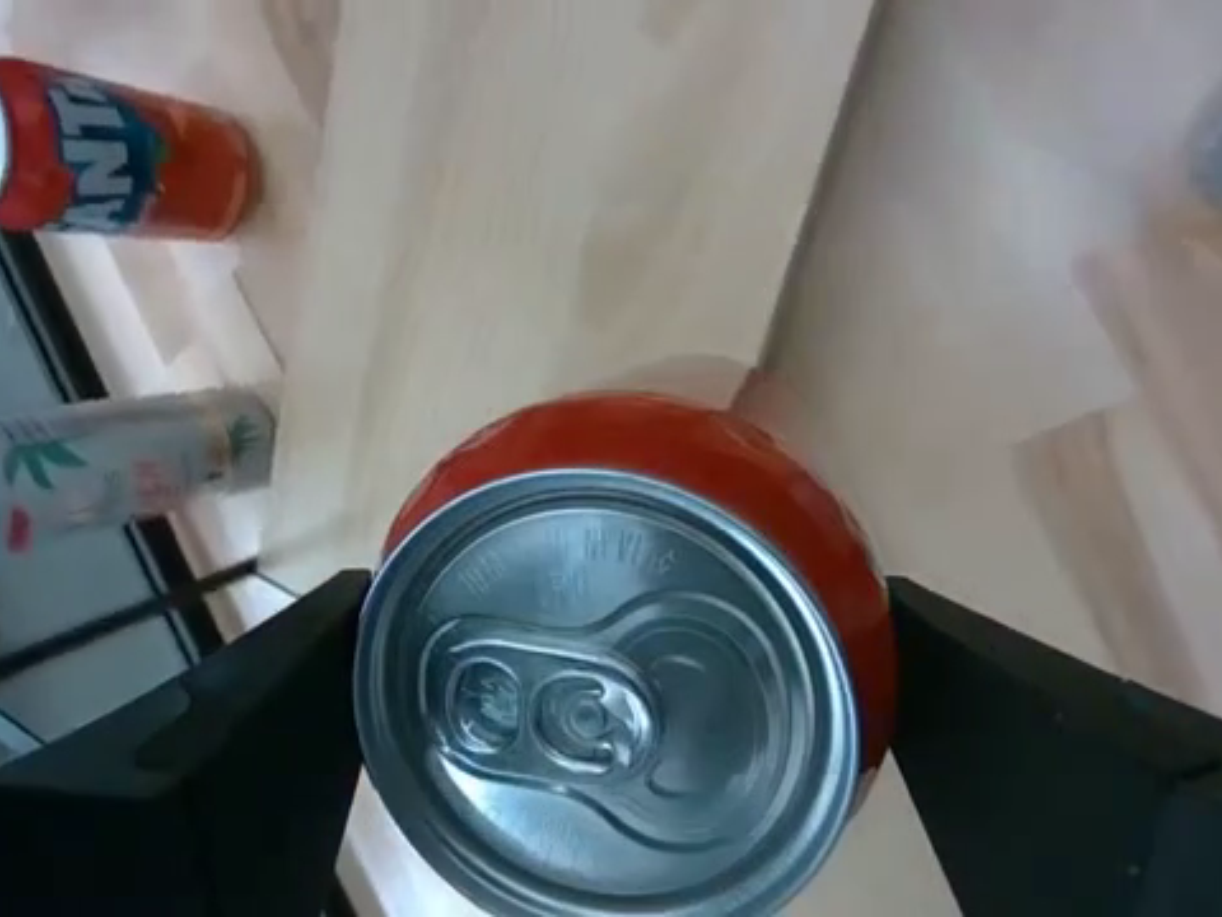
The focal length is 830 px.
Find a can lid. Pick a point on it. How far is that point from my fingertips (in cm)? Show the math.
Where the fingertips would meet: at (626, 610), depth: about 11.0 cm
Can lid: at (607, 717), depth: about 8.5 cm
Ahead = object depth - fingertip depth = 8.5 - 11.0 = -2.5 cm
Right of the fingertips: about -0.4 cm
Down from the fingertips: about 0.7 cm
Straight-line distance = sqrt(ahead^2 + right^2 + down^2) = sqrt((-2.5)^2 + (-0.4)^2 + 0.7^2) = 2.6 cm
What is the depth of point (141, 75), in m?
0.43
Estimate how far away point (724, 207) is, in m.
0.27
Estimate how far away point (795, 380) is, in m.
0.31
